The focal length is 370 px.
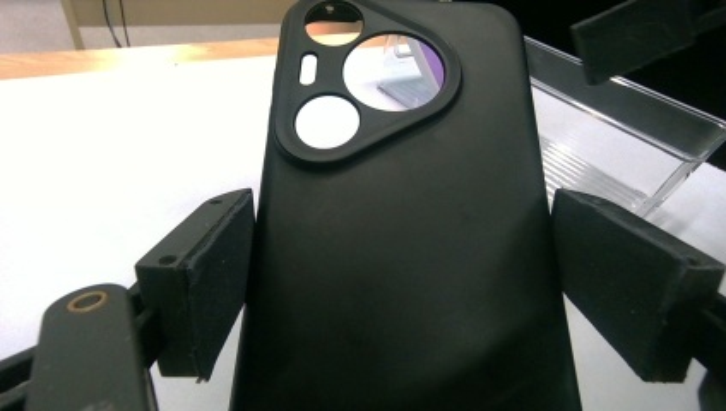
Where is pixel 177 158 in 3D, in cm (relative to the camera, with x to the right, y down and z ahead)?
(-12.2, -3.1, 24.3)

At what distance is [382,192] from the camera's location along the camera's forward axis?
0.094 m

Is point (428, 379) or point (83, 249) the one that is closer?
point (428, 379)

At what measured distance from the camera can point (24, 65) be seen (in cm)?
33.1

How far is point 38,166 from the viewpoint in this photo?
21.5 cm

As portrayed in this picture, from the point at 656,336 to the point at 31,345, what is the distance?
0.652 feet

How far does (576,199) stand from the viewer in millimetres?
84

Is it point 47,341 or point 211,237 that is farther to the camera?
point 211,237

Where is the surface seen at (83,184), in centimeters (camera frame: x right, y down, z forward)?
(-16.0, -1.2, 21.1)

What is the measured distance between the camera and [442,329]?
8.3cm

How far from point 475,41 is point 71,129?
0.869ft

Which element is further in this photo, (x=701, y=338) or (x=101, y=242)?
(x=101, y=242)

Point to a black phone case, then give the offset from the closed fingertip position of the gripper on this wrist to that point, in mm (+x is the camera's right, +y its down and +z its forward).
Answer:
(403, 223), offset (0, 2, -20)

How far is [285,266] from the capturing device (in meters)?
0.089

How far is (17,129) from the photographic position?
0.773 feet

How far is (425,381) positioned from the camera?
0.263ft

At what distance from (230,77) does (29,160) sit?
0.553ft

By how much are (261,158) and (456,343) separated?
0.686 feet
